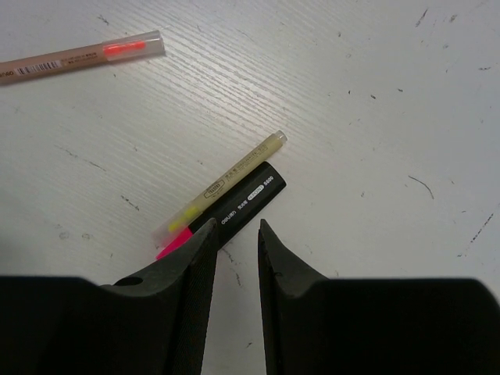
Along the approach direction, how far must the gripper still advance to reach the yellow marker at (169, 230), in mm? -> 36 mm
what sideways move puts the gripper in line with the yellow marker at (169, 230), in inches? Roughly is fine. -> Left 2 in
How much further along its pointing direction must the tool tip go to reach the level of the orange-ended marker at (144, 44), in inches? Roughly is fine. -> 5 in
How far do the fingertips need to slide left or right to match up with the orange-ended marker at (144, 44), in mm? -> Left 66 mm
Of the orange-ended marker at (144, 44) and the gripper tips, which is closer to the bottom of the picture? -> The gripper tips
